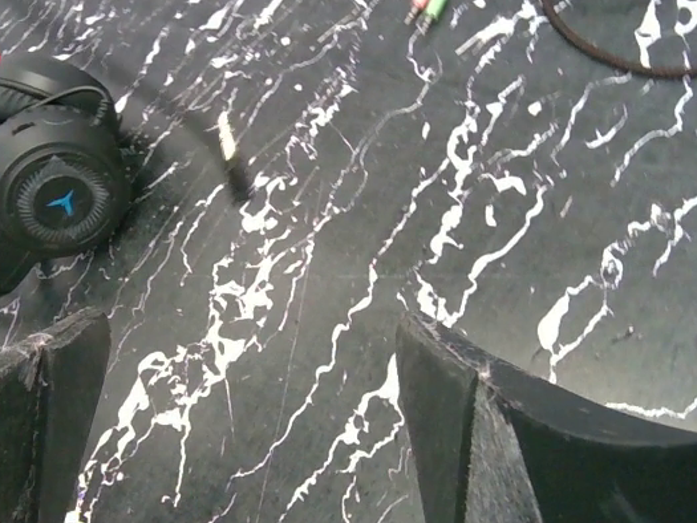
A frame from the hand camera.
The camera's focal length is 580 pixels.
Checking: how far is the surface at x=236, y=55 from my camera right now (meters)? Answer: It's roughly 0.429 m from the lens.
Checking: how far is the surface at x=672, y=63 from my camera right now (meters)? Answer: It's roughly 0.310 m from the lens.
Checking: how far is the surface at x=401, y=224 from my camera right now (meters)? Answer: It's roughly 0.325 m from the lens.
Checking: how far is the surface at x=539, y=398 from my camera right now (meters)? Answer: It's roughly 0.089 m from the lens.
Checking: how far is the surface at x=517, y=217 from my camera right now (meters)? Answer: It's roughly 0.305 m from the lens.
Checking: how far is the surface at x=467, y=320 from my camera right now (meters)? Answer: It's roughly 0.293 m from the lens.
